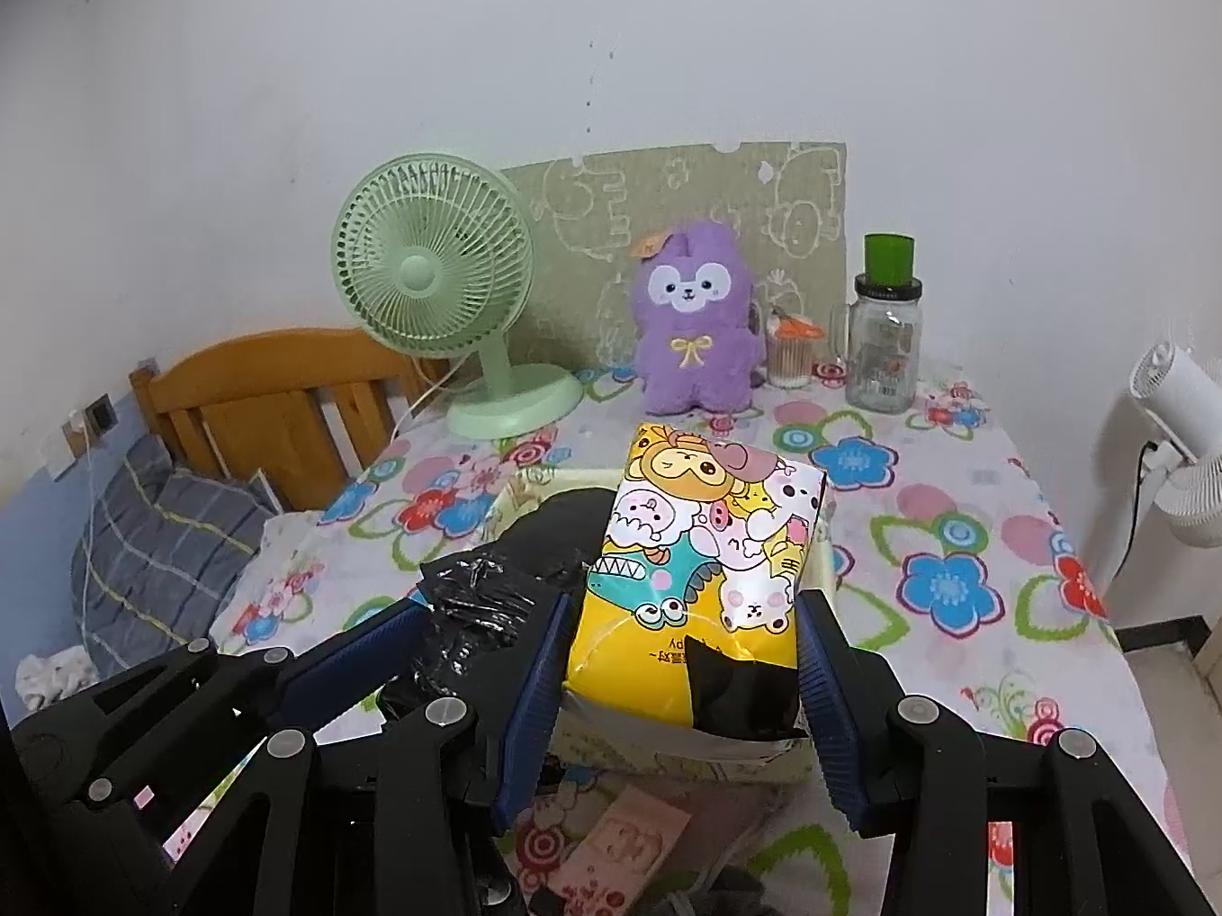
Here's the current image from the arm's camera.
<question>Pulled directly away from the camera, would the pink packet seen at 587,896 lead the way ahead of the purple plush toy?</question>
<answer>No</answer>
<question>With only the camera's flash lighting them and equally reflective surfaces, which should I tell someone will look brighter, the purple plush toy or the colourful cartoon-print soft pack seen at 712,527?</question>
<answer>The colourful cartoon-print soft pack</answer>
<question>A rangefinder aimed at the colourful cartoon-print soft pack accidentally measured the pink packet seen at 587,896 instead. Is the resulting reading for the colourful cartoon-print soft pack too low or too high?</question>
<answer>Too high</answer>
